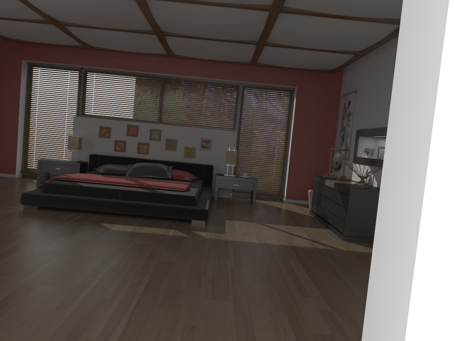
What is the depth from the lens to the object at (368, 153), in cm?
580.9
